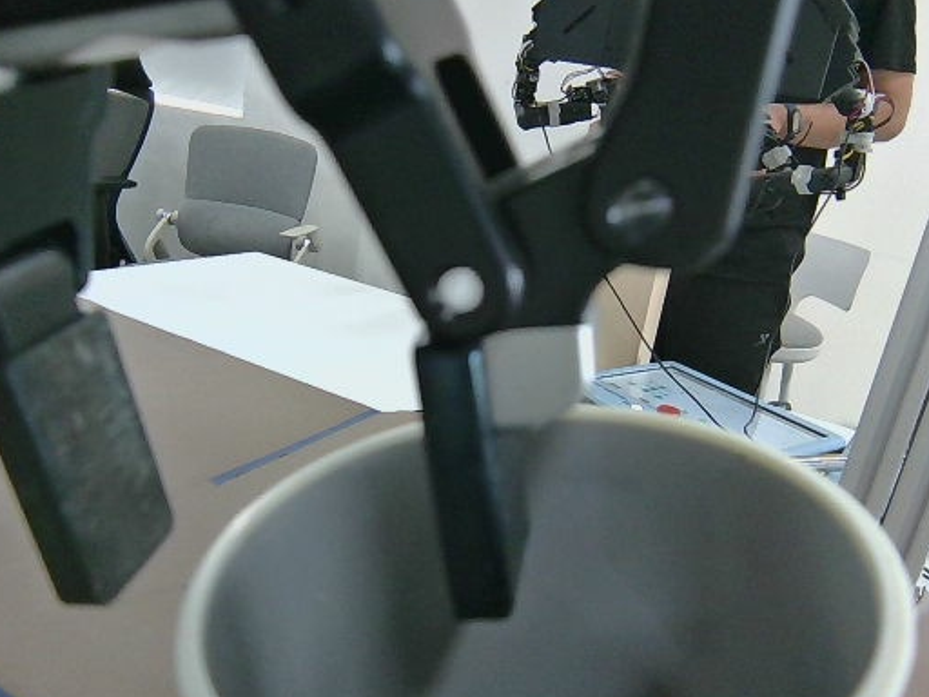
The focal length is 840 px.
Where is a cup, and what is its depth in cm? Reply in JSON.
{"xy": [695, 668], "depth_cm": 13.6}
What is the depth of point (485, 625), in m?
0.138
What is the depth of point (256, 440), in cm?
64.7
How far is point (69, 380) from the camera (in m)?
0.124
